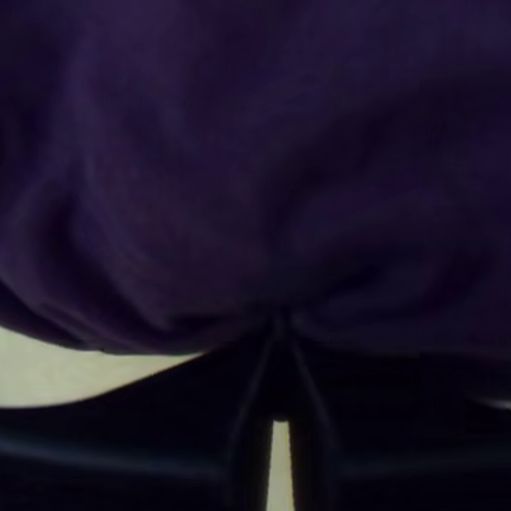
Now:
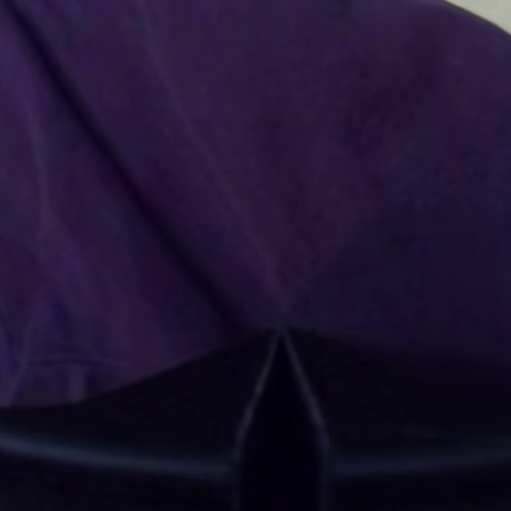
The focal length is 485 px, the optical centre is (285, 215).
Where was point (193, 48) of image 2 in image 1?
out of view
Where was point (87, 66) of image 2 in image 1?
out of view
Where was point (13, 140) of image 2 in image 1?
out of view
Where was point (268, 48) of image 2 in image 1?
out of view
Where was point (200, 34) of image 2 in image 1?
out of view
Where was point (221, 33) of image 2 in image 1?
out of view
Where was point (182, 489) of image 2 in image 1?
on the gripper
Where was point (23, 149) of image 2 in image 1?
out of view
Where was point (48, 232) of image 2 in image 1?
out of view
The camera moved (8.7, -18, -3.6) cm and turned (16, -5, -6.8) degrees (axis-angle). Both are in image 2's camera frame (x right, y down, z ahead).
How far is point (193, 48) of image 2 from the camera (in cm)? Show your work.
In image 1: out of view, so can't triangulate
Estimated depth ≈ 13.8 cm
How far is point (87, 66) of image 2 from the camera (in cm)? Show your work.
In image 1: out of view, so can't triangulate
Estimated depth ≈ 15.3 cm
